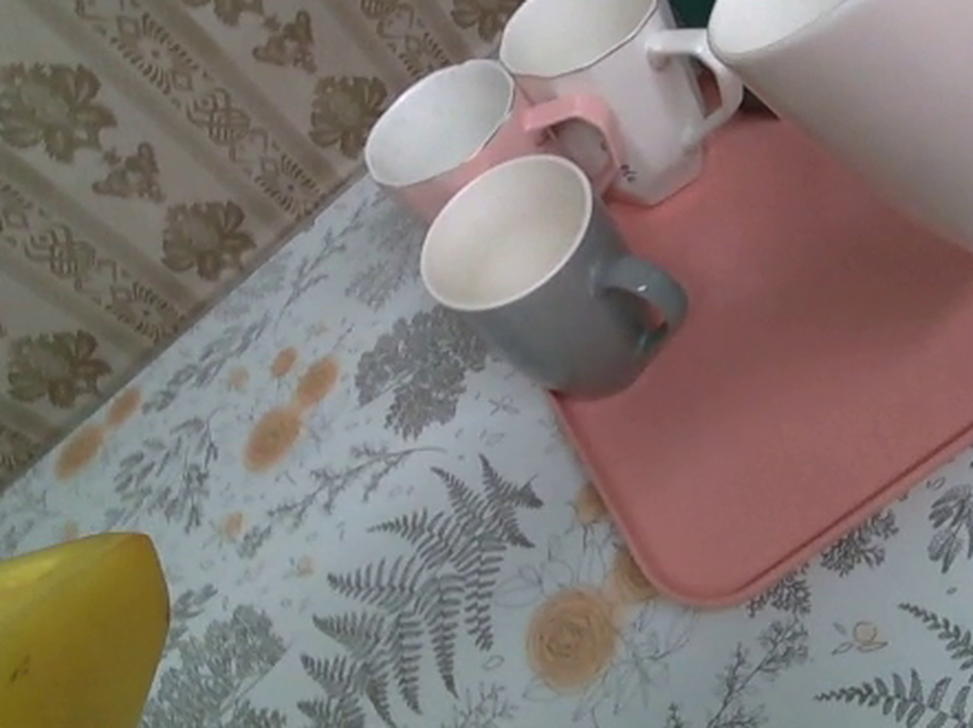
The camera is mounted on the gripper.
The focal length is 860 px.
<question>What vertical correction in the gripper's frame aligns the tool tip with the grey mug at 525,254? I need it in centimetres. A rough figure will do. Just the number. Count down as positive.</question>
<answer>10</answer>
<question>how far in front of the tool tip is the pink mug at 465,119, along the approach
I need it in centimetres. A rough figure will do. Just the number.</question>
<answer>35</answer>
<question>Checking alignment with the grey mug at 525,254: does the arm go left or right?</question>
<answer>left</answer>
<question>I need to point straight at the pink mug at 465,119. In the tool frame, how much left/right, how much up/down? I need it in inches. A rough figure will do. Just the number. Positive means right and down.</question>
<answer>[-2, 2]</answer>
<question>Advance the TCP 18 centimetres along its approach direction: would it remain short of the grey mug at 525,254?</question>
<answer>yes</answer>
